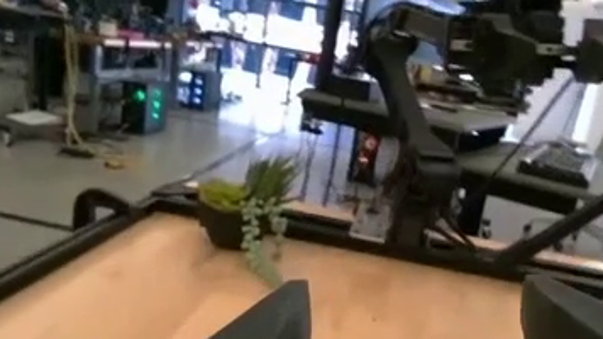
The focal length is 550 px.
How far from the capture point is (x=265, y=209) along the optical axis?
69.5cm

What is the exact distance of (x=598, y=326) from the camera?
7.4 centimetres

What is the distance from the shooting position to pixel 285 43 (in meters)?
5.32

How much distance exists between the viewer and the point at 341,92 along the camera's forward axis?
1.39 meters

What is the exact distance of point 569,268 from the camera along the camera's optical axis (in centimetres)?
75.7

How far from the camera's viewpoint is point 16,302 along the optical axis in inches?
20.34

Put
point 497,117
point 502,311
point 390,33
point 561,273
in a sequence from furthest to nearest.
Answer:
point 497,117, point 390,33, point 561,273, point 502,311

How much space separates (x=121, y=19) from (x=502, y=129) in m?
4.29

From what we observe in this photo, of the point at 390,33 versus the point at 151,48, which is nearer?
the point at 390,33

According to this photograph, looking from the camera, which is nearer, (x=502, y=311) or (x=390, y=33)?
(x=502, y=311)

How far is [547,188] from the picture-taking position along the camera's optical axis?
1.10m

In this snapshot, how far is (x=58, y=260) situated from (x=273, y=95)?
4.92 meters

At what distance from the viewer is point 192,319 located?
20.60 inches

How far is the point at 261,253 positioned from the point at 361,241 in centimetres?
16.2

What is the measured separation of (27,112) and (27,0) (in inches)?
33.73

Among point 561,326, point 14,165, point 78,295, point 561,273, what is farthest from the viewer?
point 14,165

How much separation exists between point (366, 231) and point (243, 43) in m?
4.86

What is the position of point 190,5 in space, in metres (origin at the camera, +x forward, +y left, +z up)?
(5.468, 1.039, 1.554)

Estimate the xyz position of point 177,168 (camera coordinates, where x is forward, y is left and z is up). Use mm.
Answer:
(4094, 885, 0)

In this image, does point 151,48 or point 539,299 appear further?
point 151,48

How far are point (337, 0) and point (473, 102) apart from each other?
22.65 inches

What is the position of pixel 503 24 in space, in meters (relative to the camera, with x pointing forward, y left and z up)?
(0.485, -0.183, 0.131)

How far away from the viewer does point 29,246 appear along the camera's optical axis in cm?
256.3
